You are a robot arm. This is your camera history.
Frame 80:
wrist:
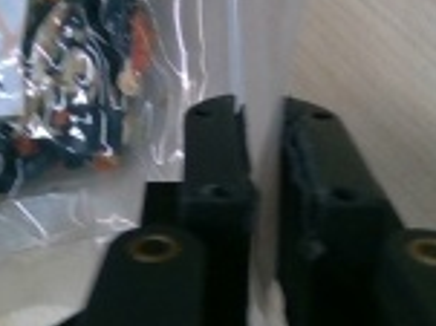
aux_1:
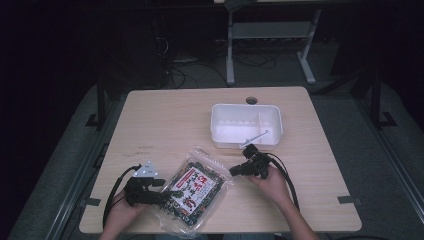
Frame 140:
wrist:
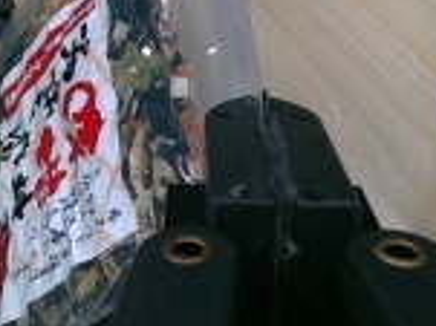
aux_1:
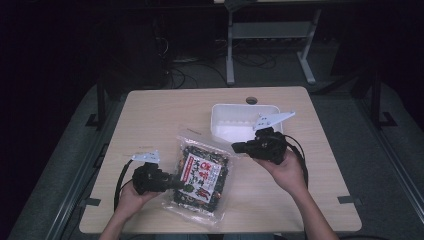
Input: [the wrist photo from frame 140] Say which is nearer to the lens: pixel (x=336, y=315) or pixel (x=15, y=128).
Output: Pixel (x=336, y=315), I think.
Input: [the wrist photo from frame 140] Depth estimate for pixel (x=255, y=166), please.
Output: I'd say 89 mm.
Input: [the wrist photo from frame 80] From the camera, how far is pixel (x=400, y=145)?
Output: Depth: 121 mm.
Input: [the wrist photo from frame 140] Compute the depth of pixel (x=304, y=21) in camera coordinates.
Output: Around 354 mm.
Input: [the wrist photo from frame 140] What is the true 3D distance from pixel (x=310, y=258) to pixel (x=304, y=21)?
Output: Close to 291 mm.
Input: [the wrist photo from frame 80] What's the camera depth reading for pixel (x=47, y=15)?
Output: Around 139 mm.
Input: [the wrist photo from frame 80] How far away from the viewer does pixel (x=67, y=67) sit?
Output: It's roughly 135 mm from the lens.
